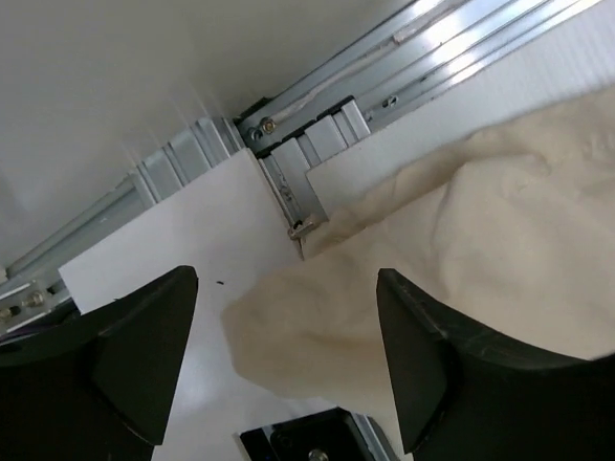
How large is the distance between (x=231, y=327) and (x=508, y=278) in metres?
0.181

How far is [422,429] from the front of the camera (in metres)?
0.096

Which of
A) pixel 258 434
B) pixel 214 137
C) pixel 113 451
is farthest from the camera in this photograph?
pixel 258 434

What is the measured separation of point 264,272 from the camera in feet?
0.944

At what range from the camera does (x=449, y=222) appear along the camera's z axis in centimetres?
24.4

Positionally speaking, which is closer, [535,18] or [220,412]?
[535,18]

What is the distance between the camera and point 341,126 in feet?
0.894

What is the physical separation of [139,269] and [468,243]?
24.6 cm

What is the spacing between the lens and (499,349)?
0.076 meters

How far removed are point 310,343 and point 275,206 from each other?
0.091 m

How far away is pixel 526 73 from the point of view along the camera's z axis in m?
0.216

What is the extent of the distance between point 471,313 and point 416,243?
2.11 inches

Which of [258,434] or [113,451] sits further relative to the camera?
[258,434]

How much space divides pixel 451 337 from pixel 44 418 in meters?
0.074

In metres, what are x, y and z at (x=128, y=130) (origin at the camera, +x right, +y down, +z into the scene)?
(-0.109, -0.061, 0.248)

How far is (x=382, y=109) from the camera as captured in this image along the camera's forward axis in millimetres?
259

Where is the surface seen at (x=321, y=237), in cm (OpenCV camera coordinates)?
(0.9, 0.4, 27.3)

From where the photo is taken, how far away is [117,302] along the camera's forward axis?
106mm

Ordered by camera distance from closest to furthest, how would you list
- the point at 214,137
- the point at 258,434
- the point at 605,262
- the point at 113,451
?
the point at 113,451
the point at 605,262
the point at 214,137
the point at 258,434

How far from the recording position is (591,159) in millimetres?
213

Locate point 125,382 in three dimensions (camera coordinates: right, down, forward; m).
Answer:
(-0.042, 0.035, 0.093)

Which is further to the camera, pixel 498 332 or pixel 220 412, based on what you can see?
pixel 220 412
